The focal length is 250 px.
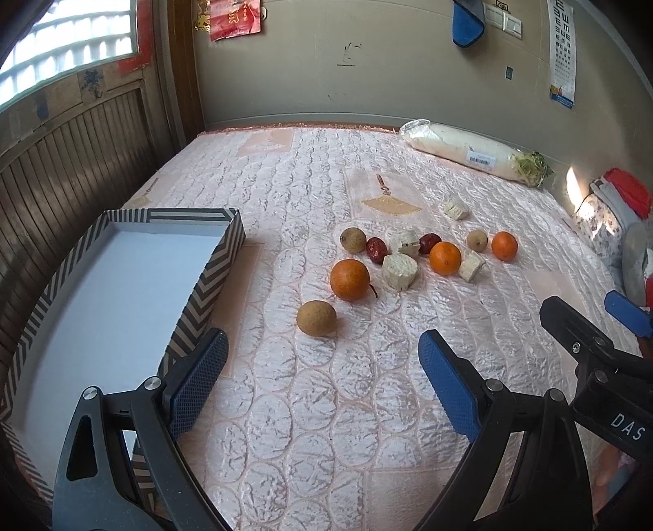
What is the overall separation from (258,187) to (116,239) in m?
0.217

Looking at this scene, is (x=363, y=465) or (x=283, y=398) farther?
(x=283, y=398)

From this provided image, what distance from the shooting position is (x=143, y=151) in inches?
18.61

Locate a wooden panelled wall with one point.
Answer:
[61,163]

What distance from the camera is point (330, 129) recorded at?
0.508 m

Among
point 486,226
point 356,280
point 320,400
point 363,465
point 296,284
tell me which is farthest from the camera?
point 486,226

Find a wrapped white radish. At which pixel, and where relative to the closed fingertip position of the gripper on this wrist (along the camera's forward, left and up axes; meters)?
[461,149], offset (0.250, -0.259, 0.253)

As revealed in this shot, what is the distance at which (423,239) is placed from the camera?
0.777ft

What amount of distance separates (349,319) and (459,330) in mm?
93

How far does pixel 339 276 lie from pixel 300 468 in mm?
139

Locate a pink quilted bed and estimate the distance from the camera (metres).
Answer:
(327, 409), 0.144 metres

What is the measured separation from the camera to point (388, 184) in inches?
13.46

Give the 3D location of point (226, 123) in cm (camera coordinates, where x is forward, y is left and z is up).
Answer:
(68.1, 31.5, 46.9)

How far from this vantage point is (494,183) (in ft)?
1.222

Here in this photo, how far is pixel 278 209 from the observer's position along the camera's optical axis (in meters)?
0.290

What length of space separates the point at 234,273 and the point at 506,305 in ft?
0.873

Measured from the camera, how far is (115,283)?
206 mm

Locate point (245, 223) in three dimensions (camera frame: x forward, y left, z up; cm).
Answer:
(27.2, 8.7, 4.9)

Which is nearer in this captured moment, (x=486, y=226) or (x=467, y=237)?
(x=467, y=237)

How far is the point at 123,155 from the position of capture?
0.402m

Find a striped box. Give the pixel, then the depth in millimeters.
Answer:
(206, 270), 176 millimeters
